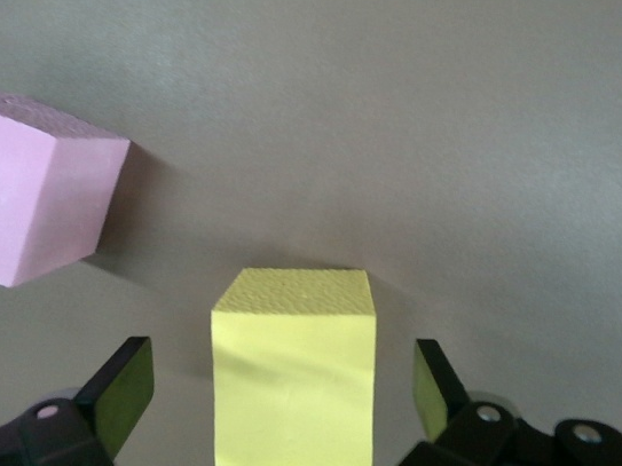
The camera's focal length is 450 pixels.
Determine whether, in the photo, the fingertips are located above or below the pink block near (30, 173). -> below
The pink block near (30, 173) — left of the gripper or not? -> yes
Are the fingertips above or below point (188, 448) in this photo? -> above
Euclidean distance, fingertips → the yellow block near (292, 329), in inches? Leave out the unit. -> 0.6
